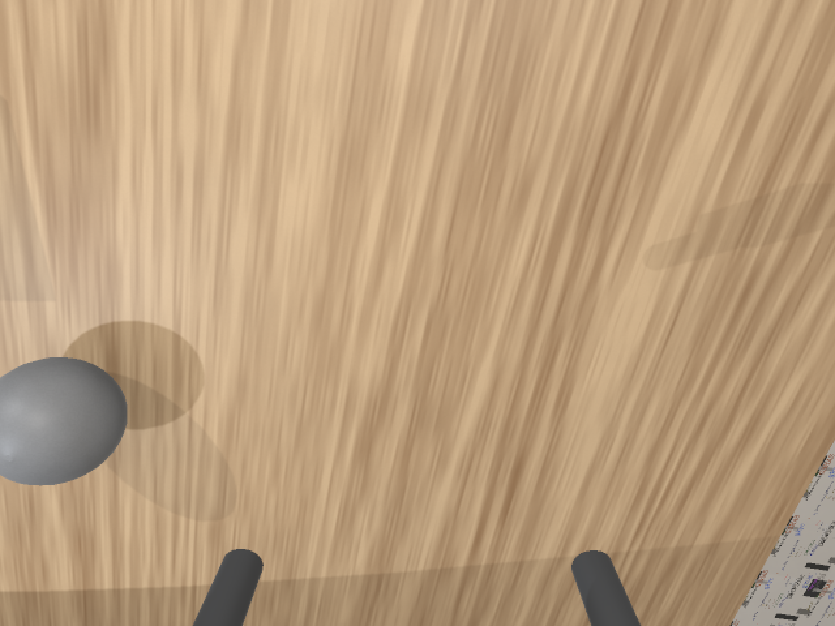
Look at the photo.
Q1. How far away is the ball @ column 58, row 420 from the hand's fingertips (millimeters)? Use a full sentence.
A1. The Euclidean distance from the gripper fingertips to the ball @ column 58, row 420 is 170 mm.

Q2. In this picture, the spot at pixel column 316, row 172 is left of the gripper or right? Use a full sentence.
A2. With the gripper as reference, the spot at pixel column 316, row 172 sits to the left.

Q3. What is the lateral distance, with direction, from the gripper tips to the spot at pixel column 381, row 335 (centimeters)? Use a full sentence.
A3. Centering the tool tip on the spot at pixel column 381, row 335 calls for a sideways translation of 1.8 cm to the left.

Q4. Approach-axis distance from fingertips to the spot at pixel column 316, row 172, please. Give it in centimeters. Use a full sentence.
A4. In the pointing direction, the distance still to close between the jaws and the spot at pixel column 316, row 172 is 13.0 cm.

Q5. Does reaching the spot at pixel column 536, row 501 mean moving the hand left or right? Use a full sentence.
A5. To grasp the spot at pixel column 536, row 501, the jaws have to slide right.

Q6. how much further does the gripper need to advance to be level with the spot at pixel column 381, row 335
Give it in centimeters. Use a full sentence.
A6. The forward distance from the fingertips along the gripper's pointing direction to the spot at pixel column 381, row 335 is 13.2 cm.

